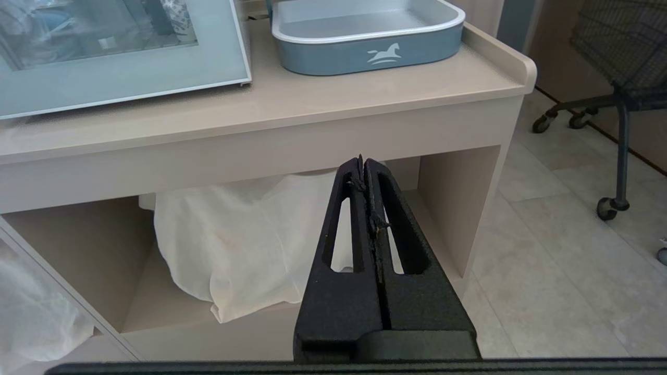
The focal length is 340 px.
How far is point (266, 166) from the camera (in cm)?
52.6
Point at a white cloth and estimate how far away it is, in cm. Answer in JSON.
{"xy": [237, 228], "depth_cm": 71.5}
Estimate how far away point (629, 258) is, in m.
1.27
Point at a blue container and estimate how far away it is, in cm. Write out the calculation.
Pixel: (341, 47)
Endpoints: (275, 37), (460, 37)
Size in pixels = 460 - 275 = 185 px
Physical size ≈ 31.3 cm
Distance = focal length · physical size / size in pixels = 340 · 31.3 / 185 = 57.5 cm
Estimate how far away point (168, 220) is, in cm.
68.5
